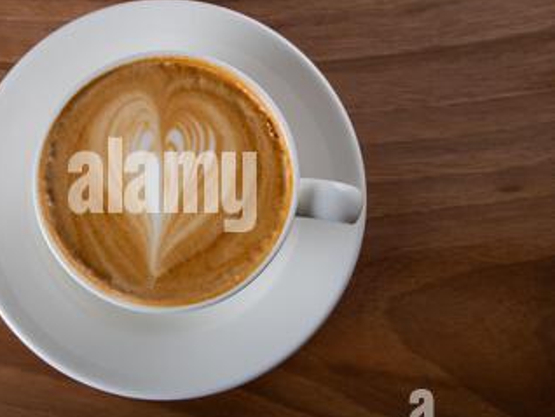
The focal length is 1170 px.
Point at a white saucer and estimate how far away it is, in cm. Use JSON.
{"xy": [117, 328], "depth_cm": 44.3}
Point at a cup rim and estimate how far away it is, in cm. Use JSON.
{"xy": [266, 259], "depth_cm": 42.3}
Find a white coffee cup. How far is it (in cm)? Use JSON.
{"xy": [299, 206], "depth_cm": 41.8}
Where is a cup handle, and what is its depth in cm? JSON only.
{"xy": [328, 201], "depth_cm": 41.5}
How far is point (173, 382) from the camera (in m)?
0.43
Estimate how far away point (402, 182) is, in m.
0.48
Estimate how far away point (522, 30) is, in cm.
48.6
